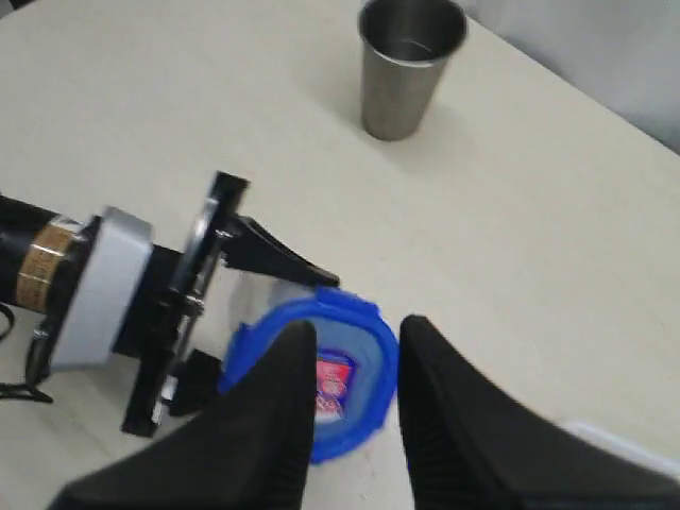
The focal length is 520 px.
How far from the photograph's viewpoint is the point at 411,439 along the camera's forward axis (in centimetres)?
10.3

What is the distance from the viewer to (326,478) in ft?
1.292

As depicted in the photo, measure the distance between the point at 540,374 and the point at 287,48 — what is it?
1.356ft

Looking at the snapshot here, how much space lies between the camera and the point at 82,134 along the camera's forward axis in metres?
0.514

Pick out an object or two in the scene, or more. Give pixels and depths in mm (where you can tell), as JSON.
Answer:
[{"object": "cup", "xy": [409, 69], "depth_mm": 416}, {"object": "lid", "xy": [356, 384]}]

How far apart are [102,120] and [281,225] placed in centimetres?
21.3

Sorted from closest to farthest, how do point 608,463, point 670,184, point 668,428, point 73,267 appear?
point 608,463 → point 73,267 → point 668,428 → point 670,184

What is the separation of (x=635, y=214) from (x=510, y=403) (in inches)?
19.47

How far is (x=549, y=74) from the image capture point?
0.572 meters

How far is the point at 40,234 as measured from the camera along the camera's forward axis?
26.2 centimetres

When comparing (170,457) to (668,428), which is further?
(668,428)

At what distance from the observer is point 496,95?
0.557 meters

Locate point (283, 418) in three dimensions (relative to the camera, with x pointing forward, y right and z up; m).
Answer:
(0.074, -0.008, -0.026)

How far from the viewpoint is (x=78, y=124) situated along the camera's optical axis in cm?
51.9

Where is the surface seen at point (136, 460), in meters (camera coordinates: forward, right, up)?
(0.062, -0.024, -0.026)

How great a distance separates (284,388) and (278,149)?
17.71 inches

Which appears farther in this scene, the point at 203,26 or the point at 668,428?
the point at 203,26

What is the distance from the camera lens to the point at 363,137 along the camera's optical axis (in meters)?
0.526
